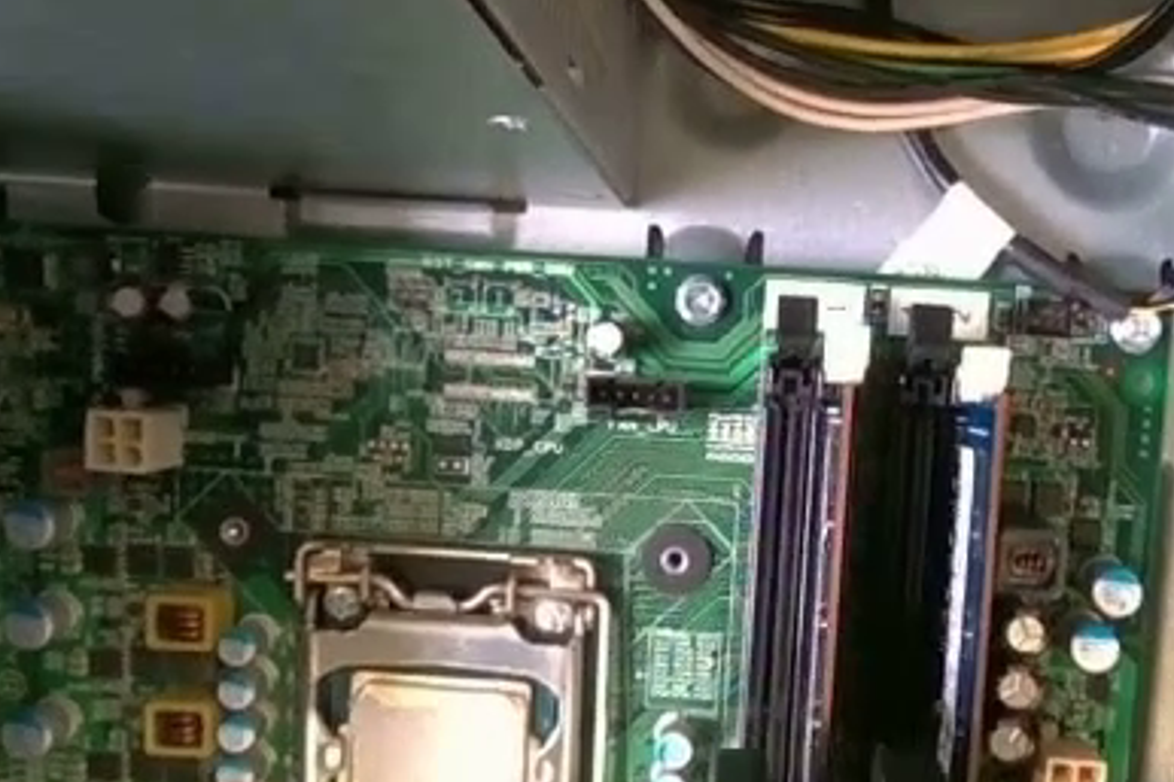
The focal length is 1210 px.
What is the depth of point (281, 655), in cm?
20.3
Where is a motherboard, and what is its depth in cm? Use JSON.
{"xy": [232, 591], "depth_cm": 20.4}
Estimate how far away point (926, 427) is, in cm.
18.5
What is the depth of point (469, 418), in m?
0.201
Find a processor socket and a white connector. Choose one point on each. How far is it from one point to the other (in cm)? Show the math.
Processor socket: at (457, 722), depth ≈ 20.1 cm
White connector: at (132, 442), depth ≈ 19.0 cm
Difference across the image ≈ 6.8 cm
Depth difference = 20.1 − 19.0 = 1.1 cm
Straight-line distance = √(difference across the image² + depth difference²) = √(6.8² + 1.1²) = 6.9 cm
